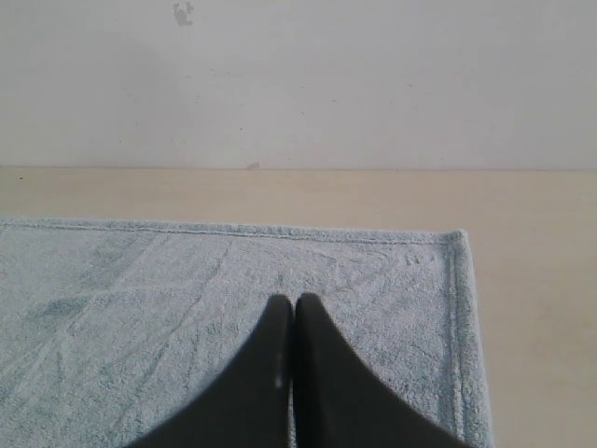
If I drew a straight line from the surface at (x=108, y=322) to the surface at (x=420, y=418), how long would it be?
41.8 centimetres
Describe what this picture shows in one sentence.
A blue-grey towel lies spread out on a light tan surface in front of a pale wall, with dark gripper parts at the bottom of the view.
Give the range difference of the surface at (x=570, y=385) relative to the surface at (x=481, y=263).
-13.5 centimetres
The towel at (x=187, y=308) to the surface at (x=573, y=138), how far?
53.3 centimetres
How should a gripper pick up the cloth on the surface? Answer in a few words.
Pinch an edge and lift gently.
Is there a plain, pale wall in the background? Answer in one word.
Yes
